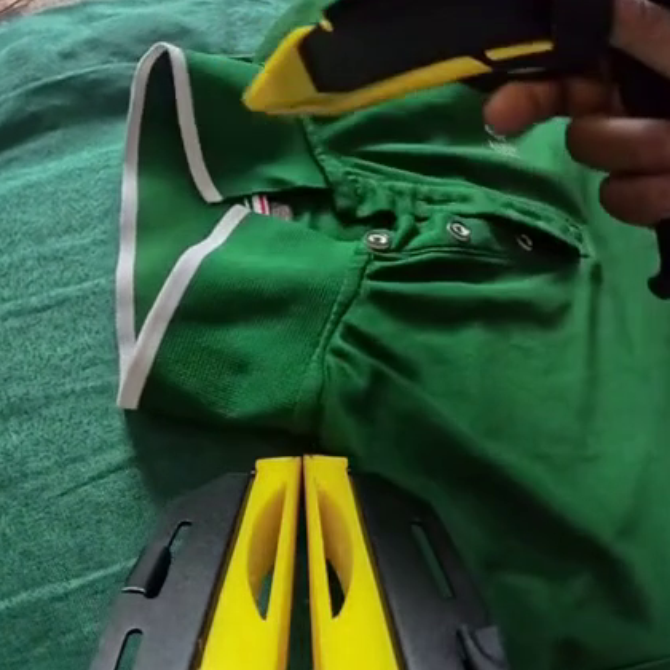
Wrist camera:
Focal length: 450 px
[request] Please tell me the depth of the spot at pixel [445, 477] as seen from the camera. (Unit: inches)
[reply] Roughly 8.0 inches
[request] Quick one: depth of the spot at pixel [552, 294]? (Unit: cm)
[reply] Roughly 28.0 centimeters
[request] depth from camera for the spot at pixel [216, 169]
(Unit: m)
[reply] Roughly 0.263 meters
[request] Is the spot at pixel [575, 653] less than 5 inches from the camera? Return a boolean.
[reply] False
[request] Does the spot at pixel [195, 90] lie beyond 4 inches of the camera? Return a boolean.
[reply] True
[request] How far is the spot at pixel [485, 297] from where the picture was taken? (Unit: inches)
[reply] Roughly 10.1 inches
